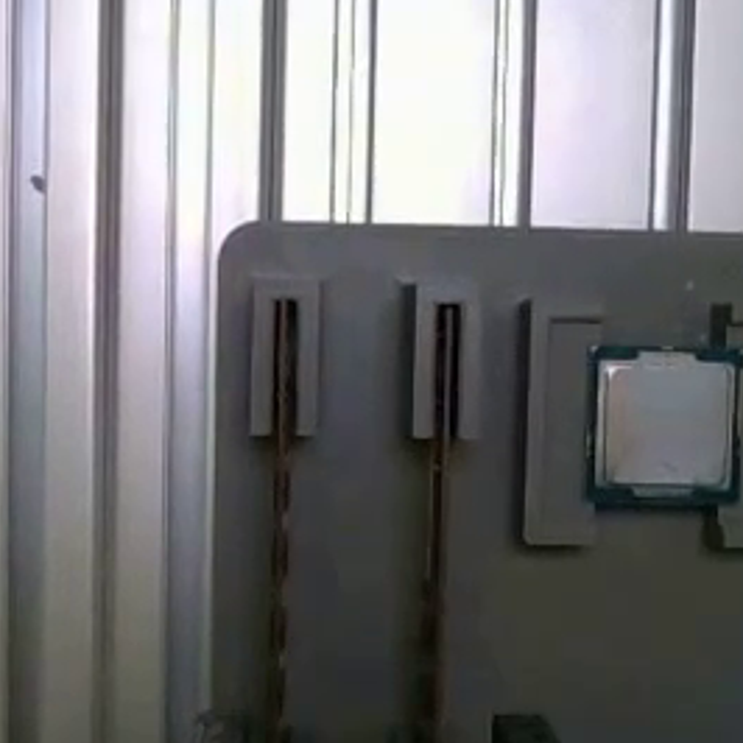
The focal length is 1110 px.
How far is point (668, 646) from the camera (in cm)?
27.1
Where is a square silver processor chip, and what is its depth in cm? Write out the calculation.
Location: (668, 403)
Edge pixels: (663, 500), (667, 349)
Apparent span = √((667 − 663)² + (500 − 349)²) = 151 px
Real span ≈ 3.5 cm
Distance from the camera = focal length × real span / apparent span = 1110 × 3.5 / 151 = 25.7 cm
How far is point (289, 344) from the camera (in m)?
0.253
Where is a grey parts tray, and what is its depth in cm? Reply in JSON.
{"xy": [694, 649], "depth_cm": 27.1}
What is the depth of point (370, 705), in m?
0.270
